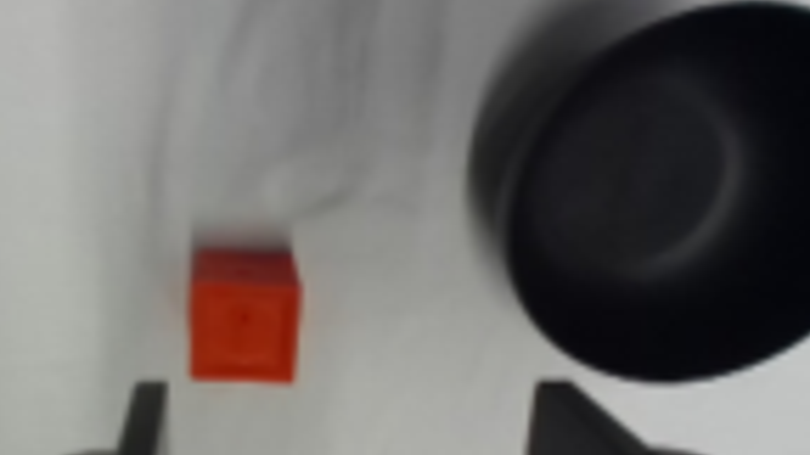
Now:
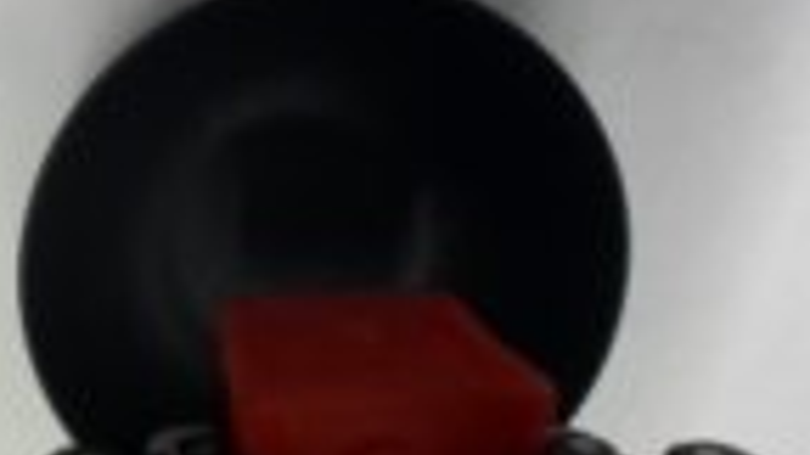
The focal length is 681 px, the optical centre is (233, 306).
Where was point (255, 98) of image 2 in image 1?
[610, 80]
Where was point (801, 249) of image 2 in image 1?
out of view
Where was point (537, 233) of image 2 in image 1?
out of view
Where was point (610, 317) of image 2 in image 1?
out of view
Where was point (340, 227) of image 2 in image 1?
[660, 165]
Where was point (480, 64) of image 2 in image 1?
[799, 48]
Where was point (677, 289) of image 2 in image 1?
out of view
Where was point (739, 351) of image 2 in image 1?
out of view
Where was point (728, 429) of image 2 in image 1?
out of view
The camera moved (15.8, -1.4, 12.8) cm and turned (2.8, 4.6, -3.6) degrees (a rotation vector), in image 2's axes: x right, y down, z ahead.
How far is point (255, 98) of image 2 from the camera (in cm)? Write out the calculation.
Same point in image 1: (610, 80)
Lens distortion: small
Without the rotation = (610, 80) rotated by (-2.8, -4.6, 3.6) degrees = (548, 146)
Parallax in x = 548 − 255 = 293 px
Pixels from centre = 548 − 233 = 315 px
Depth = (focal length × move right − pixels from centre × move ahead) ÷ parallax = (681 × 15.8 − 315 × 12.8) ÷ 293 = (10759.8 − 4032) ÷ 293 = 6727.8 ÷ 293 = 23.0 cm
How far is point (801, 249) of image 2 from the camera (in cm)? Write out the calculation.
Same point in image 1: out of view, so can't triangulate
Depth ≈ 26.0 cm
